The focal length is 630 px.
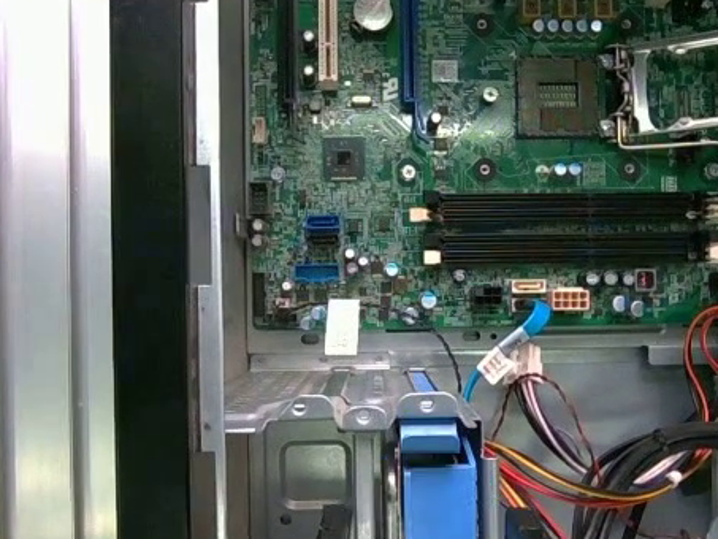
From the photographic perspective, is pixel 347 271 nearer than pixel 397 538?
No

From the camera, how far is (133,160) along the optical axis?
16.5 centimetres

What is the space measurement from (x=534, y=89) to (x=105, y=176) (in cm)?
23.1

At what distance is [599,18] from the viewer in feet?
1.041

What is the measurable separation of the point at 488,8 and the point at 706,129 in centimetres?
12.5

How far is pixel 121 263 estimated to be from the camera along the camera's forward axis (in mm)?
164

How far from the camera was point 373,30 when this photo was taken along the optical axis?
1.044 ft

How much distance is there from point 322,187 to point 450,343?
4.08 inches

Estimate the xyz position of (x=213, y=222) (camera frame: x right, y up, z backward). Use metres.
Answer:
(-0.039, 0.012, -0.171)

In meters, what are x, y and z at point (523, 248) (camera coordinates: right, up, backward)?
(0.083, 0.011, -0.313)

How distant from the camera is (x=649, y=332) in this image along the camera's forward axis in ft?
1.064

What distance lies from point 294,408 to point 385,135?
0.184 m

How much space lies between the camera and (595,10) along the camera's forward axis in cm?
31.3

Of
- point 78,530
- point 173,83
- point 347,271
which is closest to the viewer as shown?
point 173,83

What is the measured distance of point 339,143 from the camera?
12.61 inches

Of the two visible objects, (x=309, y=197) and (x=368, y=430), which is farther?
(x=309, y=197)

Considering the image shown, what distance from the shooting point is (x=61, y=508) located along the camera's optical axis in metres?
0.336
